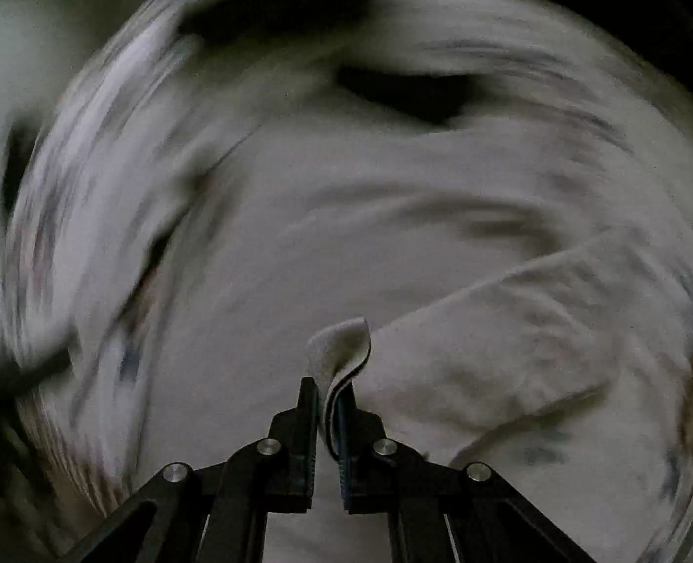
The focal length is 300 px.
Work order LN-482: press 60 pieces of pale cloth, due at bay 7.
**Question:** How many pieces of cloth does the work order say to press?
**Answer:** 60 pieces

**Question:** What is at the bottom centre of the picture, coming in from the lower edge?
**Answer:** Two black gripper jaws

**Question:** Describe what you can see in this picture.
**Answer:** A black two-jaw gripper pinches a fold of pale greyish fabric, with more pale cloth spread out behind it and motion blur around the edges.

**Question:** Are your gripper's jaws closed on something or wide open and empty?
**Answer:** Closed on something

**Question:** how far between the point at (x=328, y=230) and the point at (x=329, y=281)
**Answer:** 21 millimeters

